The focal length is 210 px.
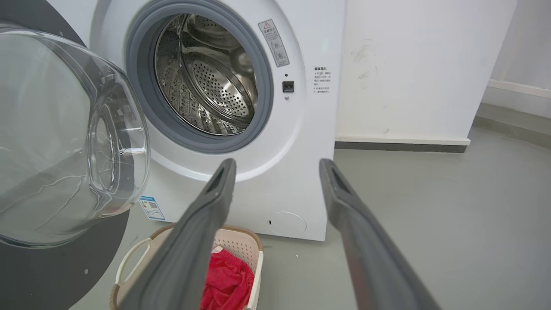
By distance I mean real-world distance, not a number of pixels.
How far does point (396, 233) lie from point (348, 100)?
58.8 cm

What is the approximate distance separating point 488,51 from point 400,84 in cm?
32.8

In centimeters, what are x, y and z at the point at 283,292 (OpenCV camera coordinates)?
(2.8, 36.3, 54.9)

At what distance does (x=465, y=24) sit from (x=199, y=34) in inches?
38.67

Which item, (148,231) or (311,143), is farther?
(148,231)

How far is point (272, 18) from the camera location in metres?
0.36

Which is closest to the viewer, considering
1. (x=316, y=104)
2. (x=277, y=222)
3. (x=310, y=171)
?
(x=316, y=104)

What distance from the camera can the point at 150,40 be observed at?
1.518 ft

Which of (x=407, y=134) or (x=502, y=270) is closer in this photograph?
(x=502, y=270)

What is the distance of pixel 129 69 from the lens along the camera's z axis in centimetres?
47.4

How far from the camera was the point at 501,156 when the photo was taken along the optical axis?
94.6cm

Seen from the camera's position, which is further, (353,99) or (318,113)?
(353,99)

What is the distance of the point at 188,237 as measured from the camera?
0.07 m

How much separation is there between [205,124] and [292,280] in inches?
23.16

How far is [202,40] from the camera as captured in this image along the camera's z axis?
773 mm

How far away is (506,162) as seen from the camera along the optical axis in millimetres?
907

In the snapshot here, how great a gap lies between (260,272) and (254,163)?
242mm

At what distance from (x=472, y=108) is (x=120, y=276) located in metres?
1.35

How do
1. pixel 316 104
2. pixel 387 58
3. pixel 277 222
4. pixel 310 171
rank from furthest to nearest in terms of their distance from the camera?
pixel 387 58, pixel 277 222, pixel 310 171, pixel 316 104

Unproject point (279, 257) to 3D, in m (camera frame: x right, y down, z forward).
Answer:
(0.019, 0.311, 0.632)

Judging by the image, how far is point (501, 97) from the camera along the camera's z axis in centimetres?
125.6

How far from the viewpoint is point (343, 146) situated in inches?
42.85

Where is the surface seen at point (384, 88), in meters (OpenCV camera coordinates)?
(0.484, -0.282, 0.920)
